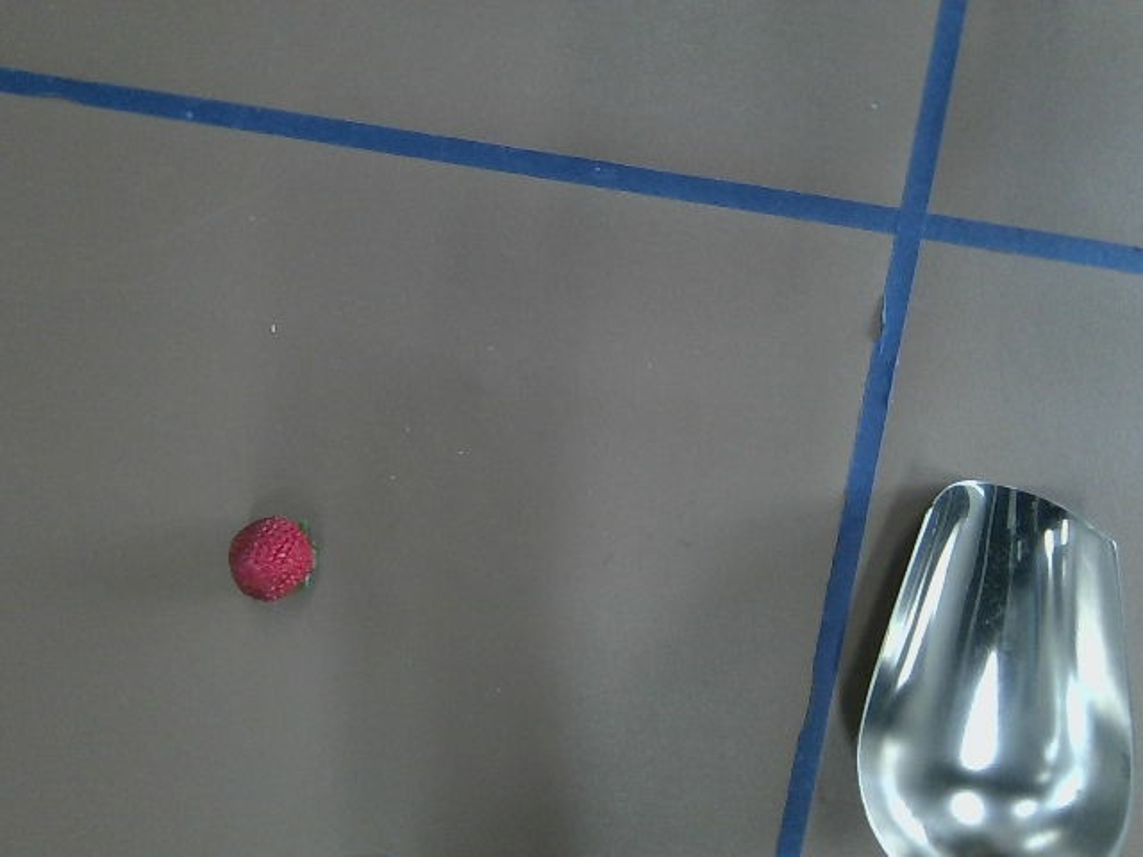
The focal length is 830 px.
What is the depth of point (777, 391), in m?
0.322
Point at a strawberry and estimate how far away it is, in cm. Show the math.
Location: (274, 561)
Endpoints: (272, 516), (272, 600)
Apparent size = 600 - 516 = 84 px
Physical size: about 3.2 cm
Depth = focal length * physical size / apparent size = 830 * 3.2 / 84 = 31.6 cm
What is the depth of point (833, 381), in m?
0.321
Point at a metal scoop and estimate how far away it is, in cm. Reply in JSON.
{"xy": [990, 697], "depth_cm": 31.0}
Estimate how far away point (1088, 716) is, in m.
0.308
